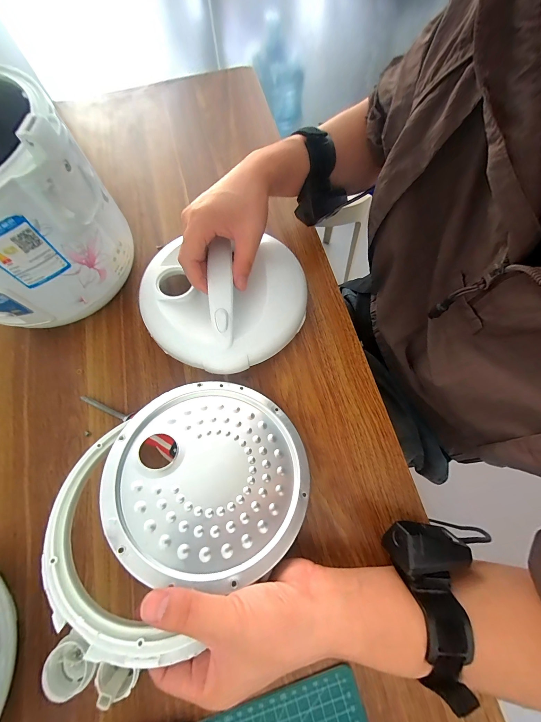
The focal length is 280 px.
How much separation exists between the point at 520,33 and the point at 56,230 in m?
0.35

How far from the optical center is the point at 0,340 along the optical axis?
36.5cm

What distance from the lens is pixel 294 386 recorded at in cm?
33.5

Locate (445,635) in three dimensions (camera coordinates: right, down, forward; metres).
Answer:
(0.126, 0.199, 0.200)

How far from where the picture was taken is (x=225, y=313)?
29.1 cm

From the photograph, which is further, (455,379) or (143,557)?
(455,379)

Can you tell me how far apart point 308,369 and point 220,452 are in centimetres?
14.3

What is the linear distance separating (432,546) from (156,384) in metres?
0.32

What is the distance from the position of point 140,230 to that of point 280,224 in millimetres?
217

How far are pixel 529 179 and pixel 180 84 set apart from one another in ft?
2.11

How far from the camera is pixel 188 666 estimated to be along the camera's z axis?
0.648 feet

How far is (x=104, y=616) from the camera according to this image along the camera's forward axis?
0.651ft

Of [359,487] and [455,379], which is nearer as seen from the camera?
[455,379]

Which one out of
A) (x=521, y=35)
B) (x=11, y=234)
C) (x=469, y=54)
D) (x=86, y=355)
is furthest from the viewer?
(x=86, y=355)

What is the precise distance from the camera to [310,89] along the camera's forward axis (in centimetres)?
119.9

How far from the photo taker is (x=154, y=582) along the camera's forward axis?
20.3cm

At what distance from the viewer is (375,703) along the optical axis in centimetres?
24.5

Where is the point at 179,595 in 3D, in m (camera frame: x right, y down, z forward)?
(-0.063, 0.162, 0.191)

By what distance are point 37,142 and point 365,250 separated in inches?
34.99

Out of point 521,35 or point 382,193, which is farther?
point 382,193

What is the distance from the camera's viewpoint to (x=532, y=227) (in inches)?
6.42

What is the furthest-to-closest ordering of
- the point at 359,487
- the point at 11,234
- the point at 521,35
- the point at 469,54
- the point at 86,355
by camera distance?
the point at 86,355
the point at 359,487
the point at 11,234
the point at 469,54
the point at 521,35

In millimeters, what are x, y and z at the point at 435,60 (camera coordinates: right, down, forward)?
(124, -225, 207)
